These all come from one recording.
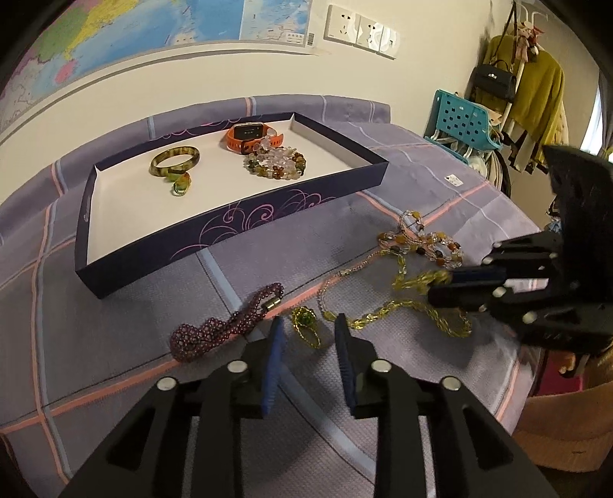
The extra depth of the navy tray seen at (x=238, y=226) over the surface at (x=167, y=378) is 10 cm.
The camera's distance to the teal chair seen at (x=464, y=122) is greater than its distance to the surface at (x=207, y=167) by 38 cm.
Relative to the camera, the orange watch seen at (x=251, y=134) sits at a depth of 28 cm.
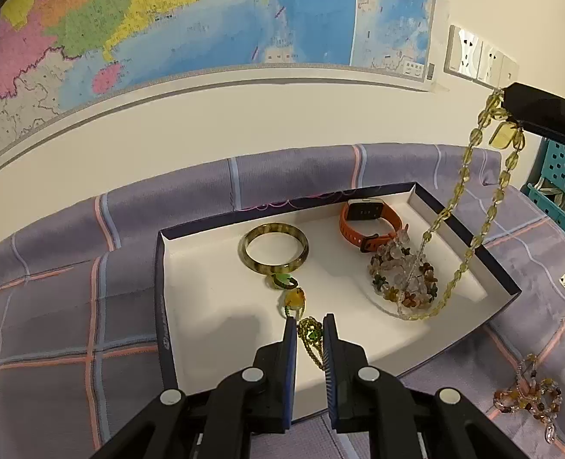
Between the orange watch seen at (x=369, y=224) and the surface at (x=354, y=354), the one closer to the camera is the surface at (x=354, y=354).
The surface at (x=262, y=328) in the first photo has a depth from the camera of 13 cm.
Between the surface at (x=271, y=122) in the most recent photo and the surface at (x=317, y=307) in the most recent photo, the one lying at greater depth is the surface at (x=271, y=122) in the most recent photo.
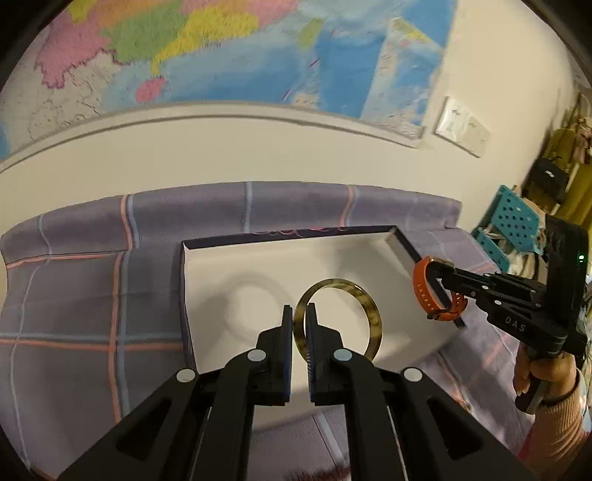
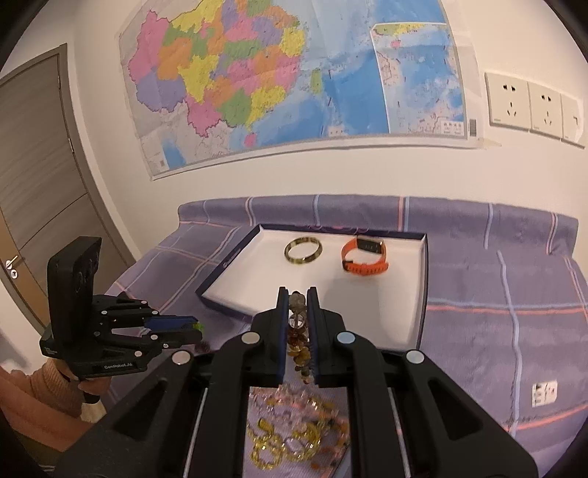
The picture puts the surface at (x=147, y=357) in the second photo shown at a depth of 17 cm.
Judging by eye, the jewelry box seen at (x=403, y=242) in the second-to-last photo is 32 cm from the camera.
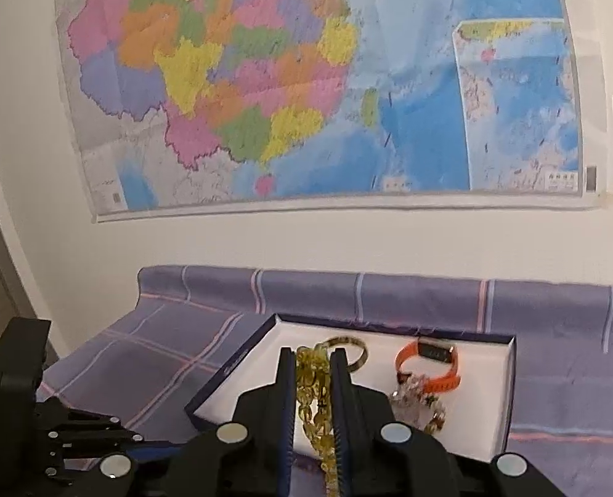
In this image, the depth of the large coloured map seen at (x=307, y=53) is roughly 42 cm.
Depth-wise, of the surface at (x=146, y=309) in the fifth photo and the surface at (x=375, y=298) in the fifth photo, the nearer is the surface at (x=375, y=298) in the fifth photo.
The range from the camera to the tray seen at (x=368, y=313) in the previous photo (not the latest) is 25 cm.
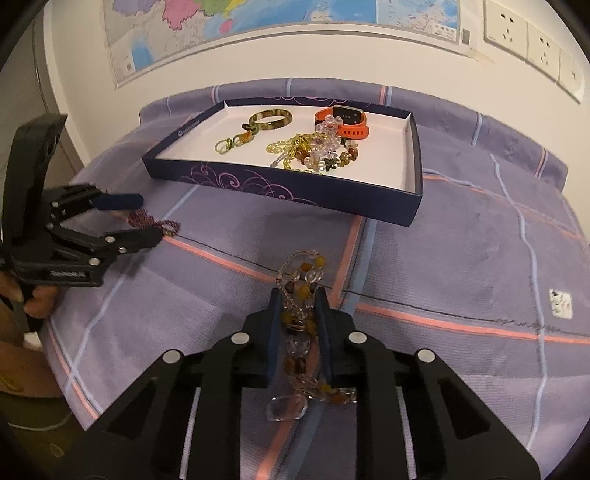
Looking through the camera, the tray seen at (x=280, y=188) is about 18 cm away.
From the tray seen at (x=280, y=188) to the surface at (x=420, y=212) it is 12 cm.
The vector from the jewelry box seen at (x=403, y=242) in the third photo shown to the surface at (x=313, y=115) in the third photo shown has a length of 22 cm.
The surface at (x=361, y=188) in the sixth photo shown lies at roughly 15 cm from the camera.
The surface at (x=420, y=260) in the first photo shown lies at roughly 18 cm from the camera.
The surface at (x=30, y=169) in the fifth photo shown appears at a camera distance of 93 cm.
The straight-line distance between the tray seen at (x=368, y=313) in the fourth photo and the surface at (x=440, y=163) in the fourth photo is 27 cm.
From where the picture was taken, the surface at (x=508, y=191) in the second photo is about 37 cm away.
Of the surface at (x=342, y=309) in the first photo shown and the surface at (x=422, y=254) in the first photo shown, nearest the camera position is the surface at (x=342, y=309) in the first photo shown.
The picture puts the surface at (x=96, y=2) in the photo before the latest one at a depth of 54 cm.
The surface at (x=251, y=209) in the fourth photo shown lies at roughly 52 cm from the camera.
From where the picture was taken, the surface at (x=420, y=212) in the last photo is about 17 cm away.
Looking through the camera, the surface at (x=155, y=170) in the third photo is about 24 cm away.
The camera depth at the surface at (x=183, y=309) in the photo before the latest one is 61 cm.
